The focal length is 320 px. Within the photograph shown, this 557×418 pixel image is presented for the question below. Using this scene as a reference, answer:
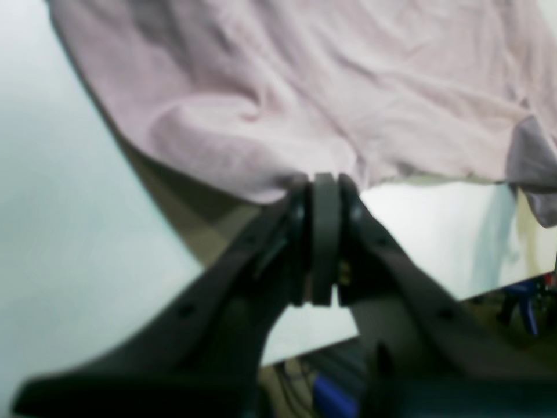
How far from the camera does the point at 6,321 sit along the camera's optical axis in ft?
0.49

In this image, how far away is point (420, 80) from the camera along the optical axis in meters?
0.27

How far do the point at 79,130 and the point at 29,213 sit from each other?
0.136 feet

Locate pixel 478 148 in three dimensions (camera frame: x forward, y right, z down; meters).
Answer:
(0.318, 0.217, -0.066)

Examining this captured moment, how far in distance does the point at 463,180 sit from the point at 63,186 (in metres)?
0.35

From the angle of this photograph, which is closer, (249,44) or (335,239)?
(335,239)

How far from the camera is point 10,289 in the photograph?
0.15m

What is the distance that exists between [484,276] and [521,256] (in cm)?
11.9

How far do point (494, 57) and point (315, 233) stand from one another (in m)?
0.37

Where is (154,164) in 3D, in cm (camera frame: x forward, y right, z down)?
(17.2, -6.3, -2.3)

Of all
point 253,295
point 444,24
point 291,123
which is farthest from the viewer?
point 444,24

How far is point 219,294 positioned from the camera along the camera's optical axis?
0.07 m

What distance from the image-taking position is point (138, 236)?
6.72 inches

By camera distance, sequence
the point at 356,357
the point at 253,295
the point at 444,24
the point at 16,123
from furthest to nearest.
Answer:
the point at 356,357 → the point at 444,24 → the point at 16,123 → the point at 253,295

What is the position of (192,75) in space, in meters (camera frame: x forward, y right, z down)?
(0.179, -0.046, -0.073)

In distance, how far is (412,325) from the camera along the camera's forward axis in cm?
6.0

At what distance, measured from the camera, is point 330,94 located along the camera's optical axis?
0.22m

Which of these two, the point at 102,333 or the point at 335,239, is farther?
the point at 102,333

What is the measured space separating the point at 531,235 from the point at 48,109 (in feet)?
1.92

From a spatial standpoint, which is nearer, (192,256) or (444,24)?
(192,256)

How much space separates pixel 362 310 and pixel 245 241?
0.04m

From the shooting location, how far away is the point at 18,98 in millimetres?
142

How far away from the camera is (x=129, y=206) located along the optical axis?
0.17 m
